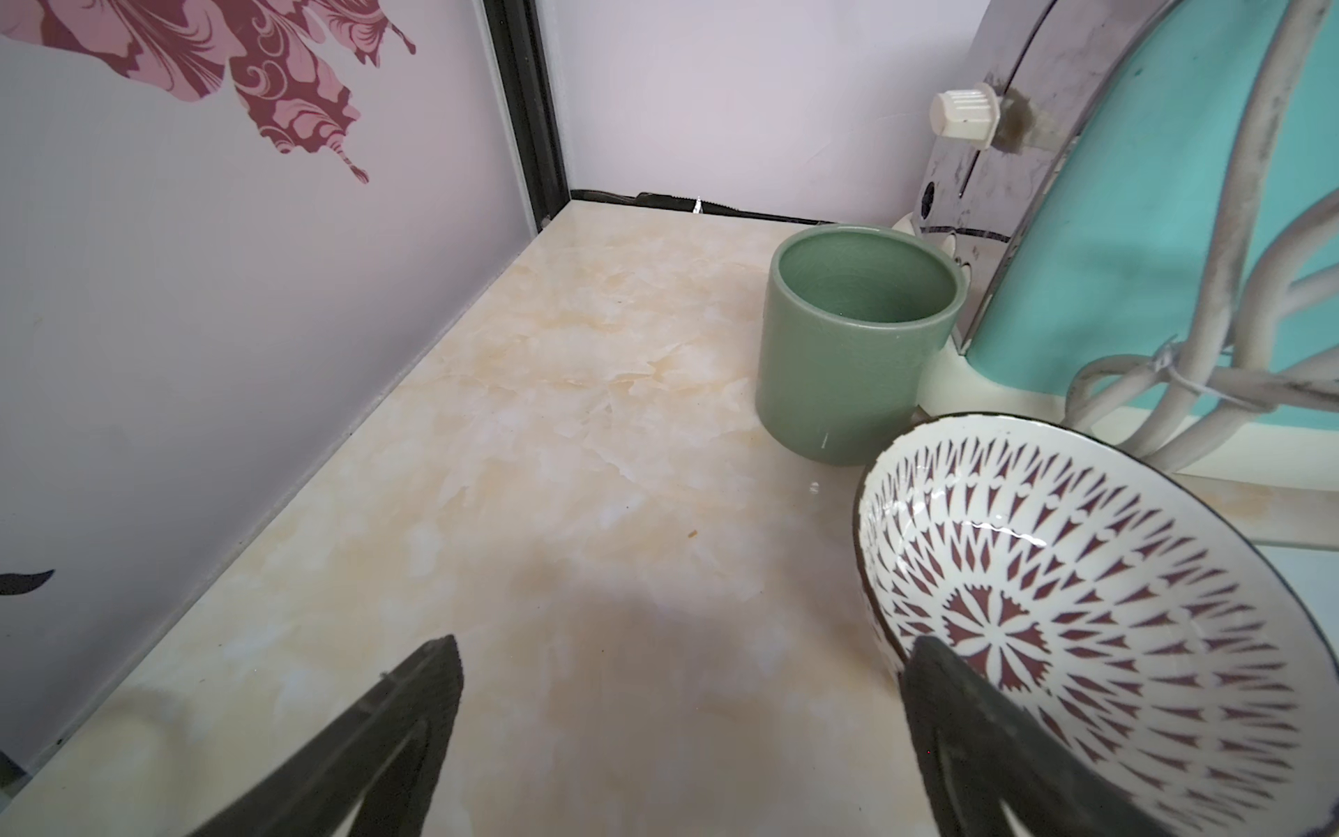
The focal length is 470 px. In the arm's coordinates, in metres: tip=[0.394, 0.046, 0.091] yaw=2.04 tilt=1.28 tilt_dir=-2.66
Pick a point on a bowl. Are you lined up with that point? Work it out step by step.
Bowl: at (1049, 614)
Where the gripper would land if lowered straight down: (680, 764)
Gap right in the picture ~ 0.124 m
Gap up in the picture ~ 0.035 m
Picture right, in the arm's axes = (cos(yaw), sin(yaw)) = (cos(2.04), sin(2.04)) = (-0.452, 0.892)
Picture up, in the arm's axes = (-sin(yaw), cos(yaw)) = (-0.892, -0.452)
Move = gap right * picture right + gap up * picture up = 0.124 * (-0.452, 0.892) + 0.035 * (-0.892, -0.452) = (-0.087, 0.095) m
New position = tip + move = (0.394, 0.046) + (-0.087, 0.095) = (0.307, 0.141) m
Length of the move = sqrt((-0.087)**2 + 0.095**2) = 0.129 m
Lined up (within 0.02 m)? 0.129 >= 0.02, so no
